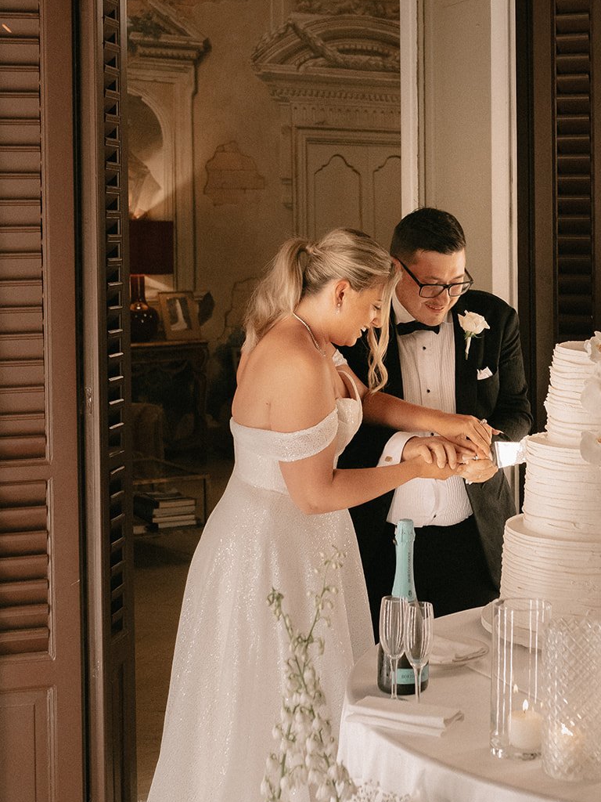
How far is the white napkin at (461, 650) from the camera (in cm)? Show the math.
Edges: (432, 644), (486, 653)
Actual size ~ 9.8 cm
Size in the image = sqrt((486 - 432)**2 + (653 - 644)**2) = 55 px
Focal length ~ 1230 px
Depth = focal length * actual size / size in the image = 1230 * 9.8 / 55 = 219.2 cm
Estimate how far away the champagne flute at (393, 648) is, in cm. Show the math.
Edges: (399, 597), (391, 697)
Actual size ~ 16.0 cm
Size in the image = sqrt((399 - 391)**2 + (697 - 597)**2) = 100 px
Depth = focal length * actual size / size in the image = 1230 * 16.0 / 100 = 196.8 cm
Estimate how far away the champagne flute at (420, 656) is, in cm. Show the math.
Edges: (424, 601), (418, 700)
Actual size ~ 15.6 cm
Size in the image = sqrt((424 - 418)**2 + (700 - 601)**2) = 99 px
Depth = focal length * actual size / size in the image = 1230 * 15.6 / 99 = 193.8 cm
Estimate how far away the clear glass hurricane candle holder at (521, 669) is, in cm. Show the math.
Edges: (522, 598), (518, 758)
Actual size ~ 23.9 cm
Size in the image = sqrt((522 - 518)**2 + (758 - 598)**2) = 160 px
Depth = focal length * actual size / size in the image = 1230 * 23.9 / 160 = 183.7 cm
